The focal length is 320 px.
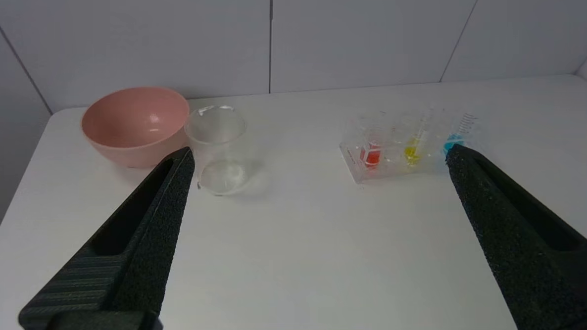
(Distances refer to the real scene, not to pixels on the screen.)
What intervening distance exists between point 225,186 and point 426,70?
51.4cm

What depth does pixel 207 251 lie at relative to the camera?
0.399m

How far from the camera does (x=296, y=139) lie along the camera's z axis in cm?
53.7

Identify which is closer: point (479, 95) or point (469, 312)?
point (469, 312)

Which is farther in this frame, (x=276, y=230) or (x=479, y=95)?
(x=479, y=95)

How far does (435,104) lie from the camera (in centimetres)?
63.1

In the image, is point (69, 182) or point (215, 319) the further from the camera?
point (69, 182)

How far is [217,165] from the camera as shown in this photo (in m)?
0.482

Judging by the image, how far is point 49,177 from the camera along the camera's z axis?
45.2cm

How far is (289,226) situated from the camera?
16.93 inches

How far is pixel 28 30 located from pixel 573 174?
887mm

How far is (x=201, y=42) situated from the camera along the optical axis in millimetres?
539

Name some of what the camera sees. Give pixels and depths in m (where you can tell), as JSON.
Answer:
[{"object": "blue tube", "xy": [452, 141]}, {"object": "yellow tube", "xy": [413, 151], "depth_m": 0.531}, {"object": "beaker", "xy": [217, 144]}]

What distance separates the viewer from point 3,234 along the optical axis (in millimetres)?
394

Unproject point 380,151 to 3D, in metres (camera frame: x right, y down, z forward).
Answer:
(0.135, -0.021, 0.491)

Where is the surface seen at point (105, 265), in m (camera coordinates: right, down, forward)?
(-0.040, 0.022, 0.068)

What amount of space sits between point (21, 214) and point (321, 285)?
1.294ft
